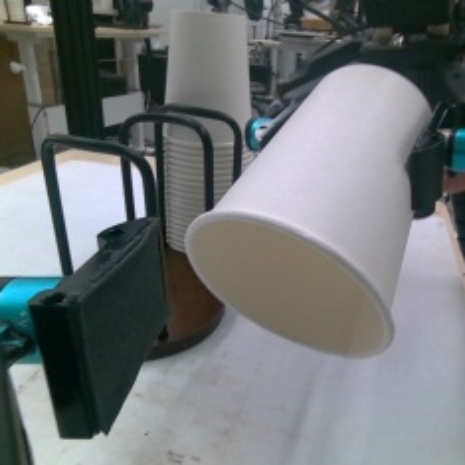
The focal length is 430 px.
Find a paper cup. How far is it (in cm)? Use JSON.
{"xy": [297, 244], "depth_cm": 11.3}
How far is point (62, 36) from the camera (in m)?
1.237
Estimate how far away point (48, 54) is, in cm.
210.5
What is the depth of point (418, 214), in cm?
15.1
